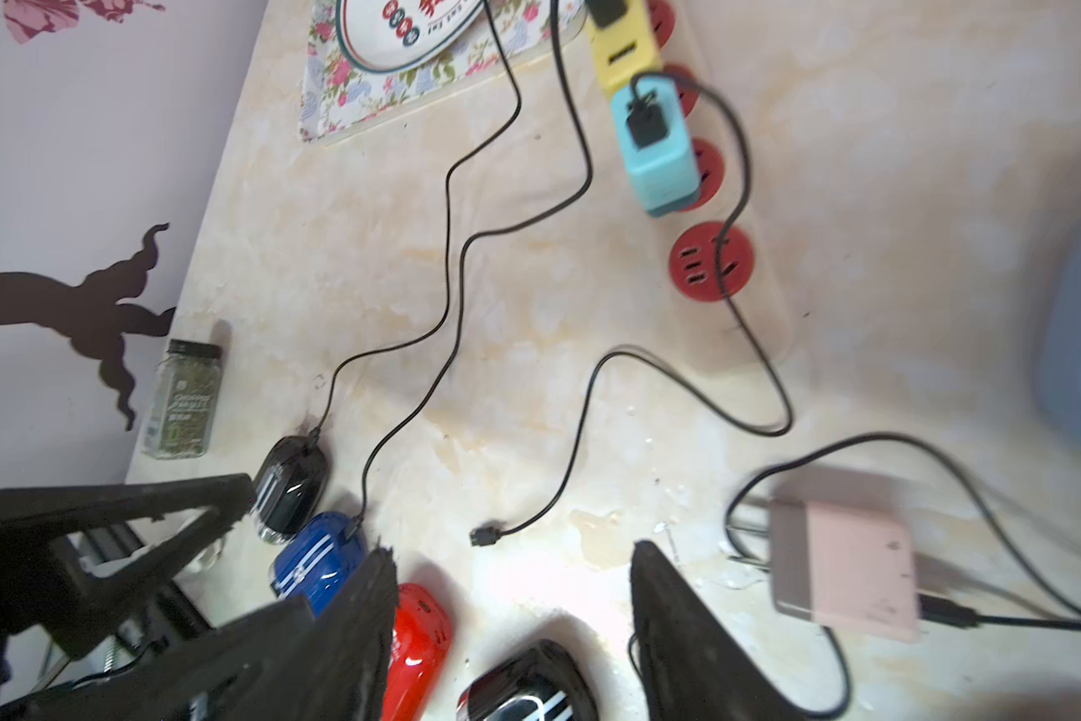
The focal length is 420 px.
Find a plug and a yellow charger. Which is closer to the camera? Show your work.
Plug: pixel (647, 123), depth ≈ 16.2 cm
Yellow charger: pixel (626, 53), depth ≈ 18.4 cm
Comparison: 16.2 < 18.4
Closer to the camera: plug
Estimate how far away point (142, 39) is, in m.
0.491
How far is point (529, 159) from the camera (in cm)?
29.9
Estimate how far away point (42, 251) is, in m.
0.459
